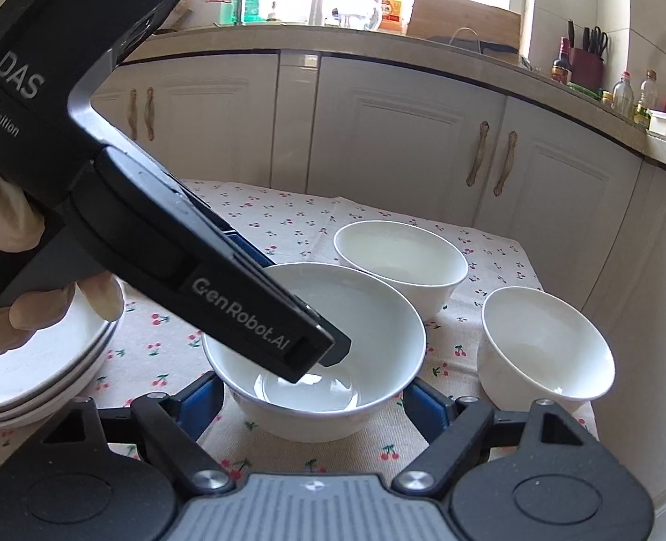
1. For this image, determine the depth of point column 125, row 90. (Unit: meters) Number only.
0.706
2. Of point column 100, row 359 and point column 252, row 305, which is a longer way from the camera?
point column 100, row 359
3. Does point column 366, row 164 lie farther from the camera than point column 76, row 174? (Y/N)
Y.
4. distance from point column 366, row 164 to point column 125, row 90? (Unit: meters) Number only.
0.654
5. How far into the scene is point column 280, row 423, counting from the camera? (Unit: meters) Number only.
0.116
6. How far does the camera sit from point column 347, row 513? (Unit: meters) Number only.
0.044
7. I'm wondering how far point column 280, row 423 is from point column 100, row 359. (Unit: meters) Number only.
0.132
